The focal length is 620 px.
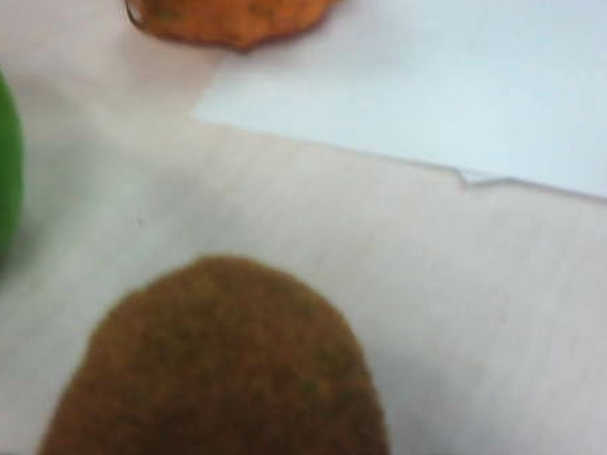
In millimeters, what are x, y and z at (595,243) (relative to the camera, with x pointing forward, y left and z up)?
(152, -70, -4)

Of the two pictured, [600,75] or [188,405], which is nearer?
[188,405]

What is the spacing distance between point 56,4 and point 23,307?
0.126 m

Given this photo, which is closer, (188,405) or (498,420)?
(188,405)

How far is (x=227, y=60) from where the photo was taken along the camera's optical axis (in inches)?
7.80

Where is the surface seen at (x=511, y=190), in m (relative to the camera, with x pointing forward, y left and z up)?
(0.163, -0.054, 0.010)

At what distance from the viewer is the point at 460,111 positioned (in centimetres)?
18.0

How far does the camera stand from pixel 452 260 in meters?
0.150

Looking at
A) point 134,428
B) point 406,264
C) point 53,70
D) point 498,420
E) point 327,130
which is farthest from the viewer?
point 53,70

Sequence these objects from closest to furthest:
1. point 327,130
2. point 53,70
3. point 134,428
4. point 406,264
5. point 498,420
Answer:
point 134,428
point 498,420
point 406,264
point 327,130
point 53,70

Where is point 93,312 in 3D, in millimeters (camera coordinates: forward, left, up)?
(145, 50, -20)

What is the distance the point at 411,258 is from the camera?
151mm

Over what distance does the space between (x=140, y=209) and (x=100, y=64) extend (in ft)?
0.214

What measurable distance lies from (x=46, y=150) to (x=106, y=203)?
30 mm

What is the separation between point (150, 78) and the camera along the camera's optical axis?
19.4 cm

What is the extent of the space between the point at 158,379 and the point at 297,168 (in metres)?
0.098

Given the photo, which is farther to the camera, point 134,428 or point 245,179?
point 245,179

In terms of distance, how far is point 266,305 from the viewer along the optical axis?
0.304ft

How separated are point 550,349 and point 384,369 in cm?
3.6

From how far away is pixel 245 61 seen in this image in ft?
0.647

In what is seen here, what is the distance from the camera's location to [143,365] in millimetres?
82

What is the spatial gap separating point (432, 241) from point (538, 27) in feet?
0.306

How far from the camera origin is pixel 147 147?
176 millimetres
